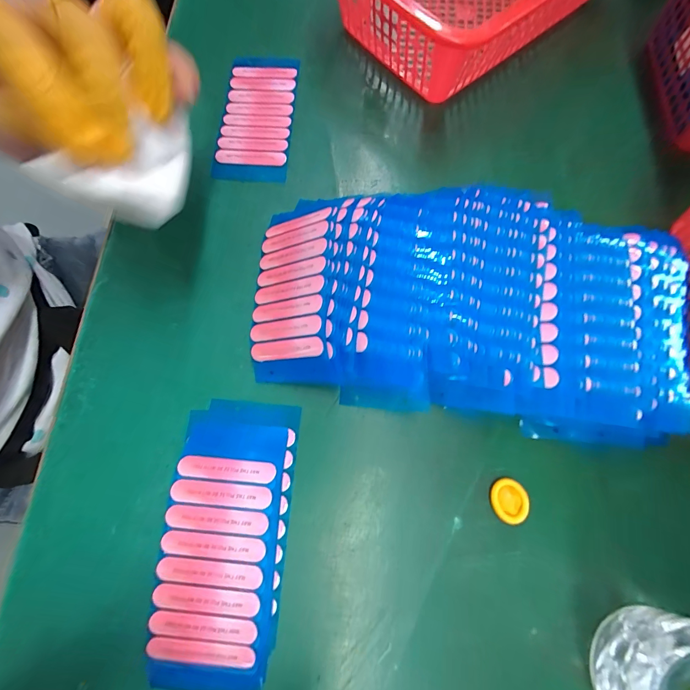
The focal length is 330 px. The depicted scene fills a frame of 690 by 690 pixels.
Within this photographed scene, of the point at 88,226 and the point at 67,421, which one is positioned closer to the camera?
the point at 67,421

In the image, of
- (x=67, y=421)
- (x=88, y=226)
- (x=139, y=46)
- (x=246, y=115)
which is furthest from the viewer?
(x=88, y=226)

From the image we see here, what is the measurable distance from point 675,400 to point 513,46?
268 millimetres

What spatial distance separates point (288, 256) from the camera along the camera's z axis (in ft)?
0.66

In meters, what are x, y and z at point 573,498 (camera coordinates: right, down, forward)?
(0.127, 0.084, 0.194)

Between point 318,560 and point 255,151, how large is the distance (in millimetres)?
268

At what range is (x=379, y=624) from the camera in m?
0.18

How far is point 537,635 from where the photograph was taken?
0.18 m

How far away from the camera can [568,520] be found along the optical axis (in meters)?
0.19

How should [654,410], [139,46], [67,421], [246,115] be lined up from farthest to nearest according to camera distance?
[246,115], [67,421], [654,410], [139,46]

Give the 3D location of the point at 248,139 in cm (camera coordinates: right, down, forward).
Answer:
(-7.1, -15.4, 23.8)

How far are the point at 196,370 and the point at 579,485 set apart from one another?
0.756 ft

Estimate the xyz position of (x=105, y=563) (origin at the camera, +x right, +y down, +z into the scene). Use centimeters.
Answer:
(-12.7, 11.5, 18.2)

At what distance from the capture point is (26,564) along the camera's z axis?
0.18 meters

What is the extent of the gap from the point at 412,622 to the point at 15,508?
39.4 centimetres

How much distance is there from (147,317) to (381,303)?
0.494ft

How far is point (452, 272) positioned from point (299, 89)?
20.1 centimetres

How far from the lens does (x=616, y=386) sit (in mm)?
173

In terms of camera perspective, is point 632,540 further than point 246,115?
No

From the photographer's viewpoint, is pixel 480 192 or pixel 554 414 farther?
pixel 480 192

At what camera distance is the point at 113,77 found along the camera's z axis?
0.13 meters

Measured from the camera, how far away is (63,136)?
12.2 cm

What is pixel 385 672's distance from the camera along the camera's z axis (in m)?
0.17
